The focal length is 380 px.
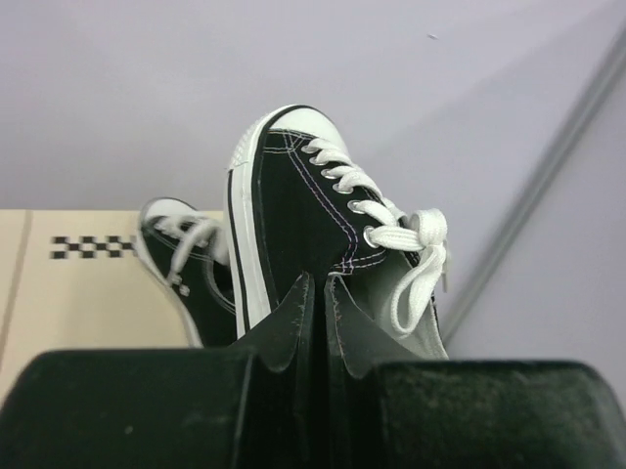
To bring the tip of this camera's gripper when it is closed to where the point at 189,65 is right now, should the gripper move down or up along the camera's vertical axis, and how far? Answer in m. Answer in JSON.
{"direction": "up", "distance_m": 0.236}

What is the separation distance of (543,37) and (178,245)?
67.9 centimetres

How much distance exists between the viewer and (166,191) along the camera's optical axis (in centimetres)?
57.3

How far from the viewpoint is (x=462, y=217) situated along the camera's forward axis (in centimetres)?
82.9

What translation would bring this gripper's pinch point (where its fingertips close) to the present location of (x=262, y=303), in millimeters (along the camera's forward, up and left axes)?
(8, -9, 24)

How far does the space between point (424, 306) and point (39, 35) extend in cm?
50.8

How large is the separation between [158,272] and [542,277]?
2.533 ft

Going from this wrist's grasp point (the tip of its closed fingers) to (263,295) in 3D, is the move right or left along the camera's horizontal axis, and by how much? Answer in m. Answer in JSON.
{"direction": "left", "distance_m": 0.023}

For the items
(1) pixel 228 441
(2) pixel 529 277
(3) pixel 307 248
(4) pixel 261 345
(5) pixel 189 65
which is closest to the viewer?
(1) pixel 228 441

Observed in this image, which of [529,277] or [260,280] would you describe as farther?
[529,277]

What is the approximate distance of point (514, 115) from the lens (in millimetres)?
714

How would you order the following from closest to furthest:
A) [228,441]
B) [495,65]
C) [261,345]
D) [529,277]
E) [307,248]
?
[228,441]
[261,345]
[307,248]
[495,65]
[529,277]

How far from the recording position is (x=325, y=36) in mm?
523

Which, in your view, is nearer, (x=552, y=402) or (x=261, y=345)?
(x=552, y=402)

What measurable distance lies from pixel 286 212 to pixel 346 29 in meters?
0.46

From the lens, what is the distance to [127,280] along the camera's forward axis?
0.37m

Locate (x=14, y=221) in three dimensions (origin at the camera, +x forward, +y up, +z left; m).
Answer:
(0.394, 0.014, 0.317)

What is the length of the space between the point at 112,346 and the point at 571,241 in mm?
813

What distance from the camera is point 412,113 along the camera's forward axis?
0.64 metres

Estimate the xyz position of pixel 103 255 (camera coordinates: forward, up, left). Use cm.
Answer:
(39.1, -2.1, 22.2)

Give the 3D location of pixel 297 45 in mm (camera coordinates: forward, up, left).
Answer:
(518, 259, 28)

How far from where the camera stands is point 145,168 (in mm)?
542

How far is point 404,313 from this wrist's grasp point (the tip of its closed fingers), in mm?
36

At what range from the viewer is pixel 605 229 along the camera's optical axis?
704 mm

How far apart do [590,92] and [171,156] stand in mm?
773

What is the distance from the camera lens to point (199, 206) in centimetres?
60.5

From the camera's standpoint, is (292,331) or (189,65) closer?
(292,331)
